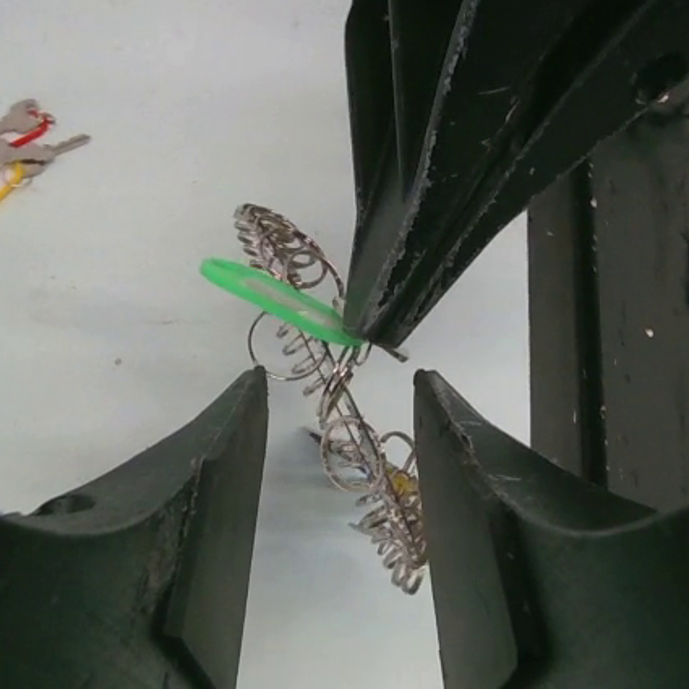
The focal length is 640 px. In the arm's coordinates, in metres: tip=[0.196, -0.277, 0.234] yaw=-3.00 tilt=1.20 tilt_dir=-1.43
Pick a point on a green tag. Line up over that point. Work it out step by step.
Green tag: pixel (273, 295)
Spot straight below the gripper: (349, 460)
Error right in the image ≈ -0.017 m
Error up in the image ≈ 0.025 m
Image right, in the arm's axes = (cos(yaw), sin(yaw)) = (cos(-3.00), sin(-3.00)) = (-0.990, -0.141)
Image up, in the arm's axes = (-sin(yaw), cos(yaw)) = (0.141, -0.990)
Move = error right × image right + error up × image up = -0.017 × (-0.990, -0.141) + 0.025 × (0.141, -0.990) = (0.020, -0.022) m
New position = tip + move = (0.196, -0.277) + (0.020, -0.022) = (0.216, -0.299) m
Distance to move = √(0.020² + (-0.022)²) = 0.030 m
Lined up to begin with (within 0.02 m)? 0.030 ≥ 0.02, so no
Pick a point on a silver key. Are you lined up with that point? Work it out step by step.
Silver key: pixel (25, 114)
Spot straight below the gripper: (349, 460)
Error right in the image ≈ -0.218 m
Error up in the image ≈ 0.230 m
Image right, in the arm's axes = (cos(yaw), sin(yaw)) = (cos(-3.00), sin(-3.00)) = (-0.990, -0.141)
Image up, in the arm's axes = (-sin(yaw), cos(yaw)) = (0.141, -0.990)
Move = error right × image right + error up × image up = -0.218 × (-0.990, -0.141) + 0.230 × (0.141, -0.990) = (0.248, -0.197) m
New position = tip + move = (0.196, -0.277) + (0.248, -0.197) = (0.444, -0.474) m
Distance to move = √(0.248² + (-0.197)²) = 0.317 m
Lined up (within 0.02 m)? 0.317 ≥ 0.02, so no
